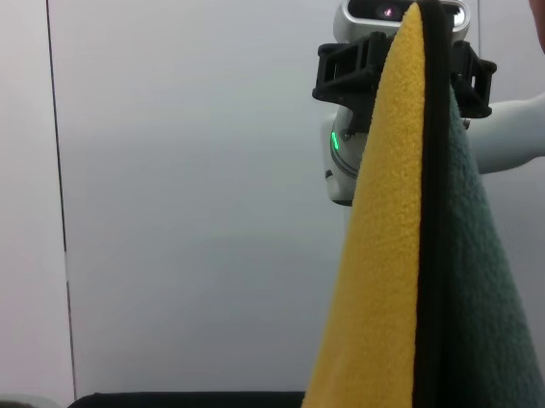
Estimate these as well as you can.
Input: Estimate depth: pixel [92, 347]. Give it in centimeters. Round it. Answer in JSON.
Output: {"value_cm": 81}
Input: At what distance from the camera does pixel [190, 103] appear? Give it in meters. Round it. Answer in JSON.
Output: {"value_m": 0.81}
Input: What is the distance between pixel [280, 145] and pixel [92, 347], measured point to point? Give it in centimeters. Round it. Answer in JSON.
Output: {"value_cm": 38}
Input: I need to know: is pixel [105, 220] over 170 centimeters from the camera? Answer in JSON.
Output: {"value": false}
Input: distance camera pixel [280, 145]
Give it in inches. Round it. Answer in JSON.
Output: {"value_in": 32}
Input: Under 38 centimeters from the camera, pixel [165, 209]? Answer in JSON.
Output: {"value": false}
